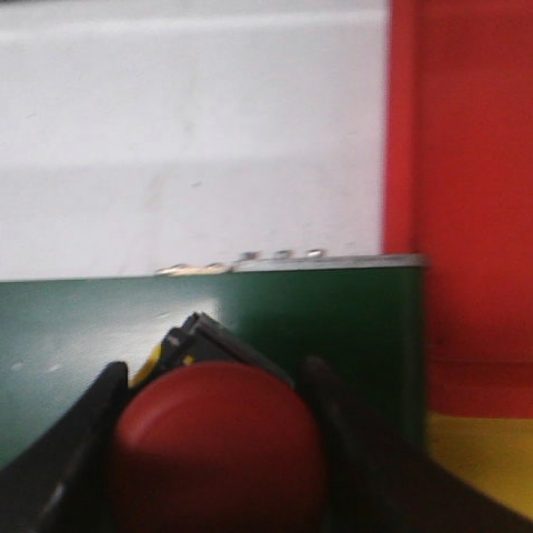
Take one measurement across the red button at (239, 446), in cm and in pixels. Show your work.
Real span ≈ 3.4 cm
Edge pixels: (111, 446), (321, 446)
Span in the image = 321 − 111 = 210 px
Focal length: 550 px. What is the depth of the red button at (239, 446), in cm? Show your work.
Depth = focal length × real span ÷ span in the image = 550 × 3.4 ÷ 210 = 8.9 cm
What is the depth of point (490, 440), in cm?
26.8
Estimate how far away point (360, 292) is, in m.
0.222
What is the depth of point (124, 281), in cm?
23.1
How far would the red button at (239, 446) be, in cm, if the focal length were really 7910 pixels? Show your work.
Depth = focal length × real span ÷ span in the image = 7910 × 3.4 ÷ 210 = 128.1 cm
